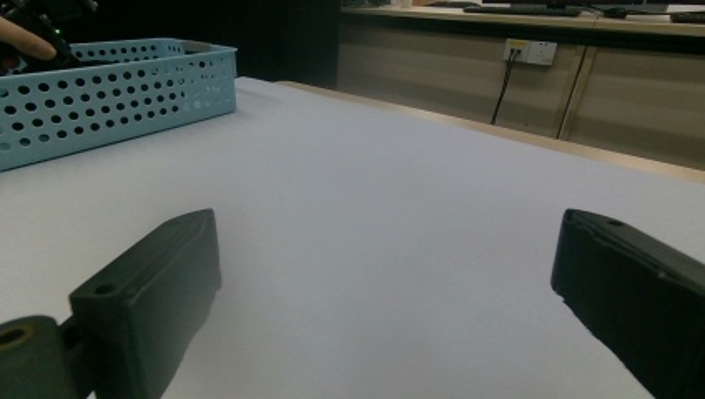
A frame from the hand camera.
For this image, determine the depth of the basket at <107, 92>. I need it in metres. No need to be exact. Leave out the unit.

0.38

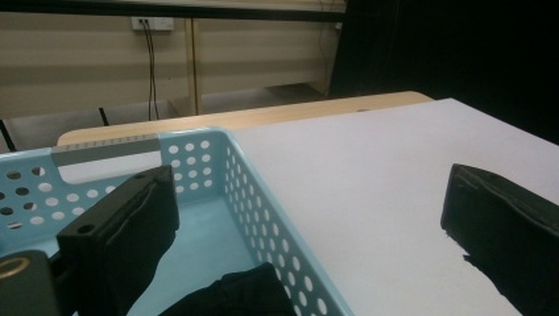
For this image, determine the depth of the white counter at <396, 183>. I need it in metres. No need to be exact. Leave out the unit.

0.38

